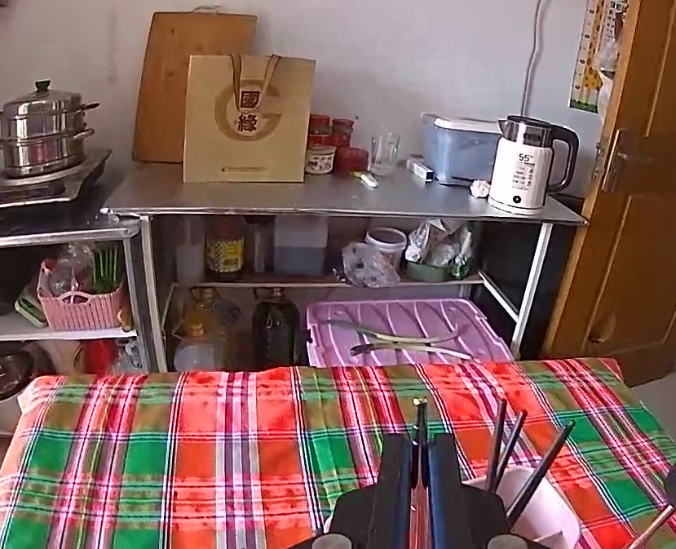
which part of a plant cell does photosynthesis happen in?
photosynthesis happens in the chloroplasts.
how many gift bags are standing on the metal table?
there's just one gift bag.
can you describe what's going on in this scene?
it's a kitchen area with a metal shelving table against a pale wall, holding a paper gift bag, a cutting board, jars and an electric kettle. in front is a table with a bright plaid cloth, where a black gripper and a pale container with dark sticks can be seen. a stacked steamer pot sits on the left and a brown wooden door is on the right.
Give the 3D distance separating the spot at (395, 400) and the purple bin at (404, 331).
About 83.8 cm.
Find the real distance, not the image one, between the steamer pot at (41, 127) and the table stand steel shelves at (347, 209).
About 78.1 cm.
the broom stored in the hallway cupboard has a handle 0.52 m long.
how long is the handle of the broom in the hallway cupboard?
the broom's handle is 0.52 m long.
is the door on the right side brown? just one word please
yes
